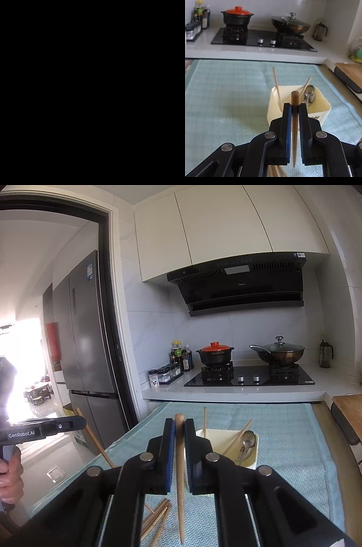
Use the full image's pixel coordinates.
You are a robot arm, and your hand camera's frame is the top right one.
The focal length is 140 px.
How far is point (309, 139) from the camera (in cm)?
7.4
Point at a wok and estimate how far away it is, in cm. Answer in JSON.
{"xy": [290, 24], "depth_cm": 93.5}
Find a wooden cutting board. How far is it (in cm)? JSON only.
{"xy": [361, 78], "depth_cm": 74.3}
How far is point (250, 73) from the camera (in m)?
0.681
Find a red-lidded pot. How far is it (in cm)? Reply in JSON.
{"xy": [237, 16], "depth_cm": 83.3}
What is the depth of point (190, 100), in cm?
41.1
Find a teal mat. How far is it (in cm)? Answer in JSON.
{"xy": [222, 107], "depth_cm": 44.0}
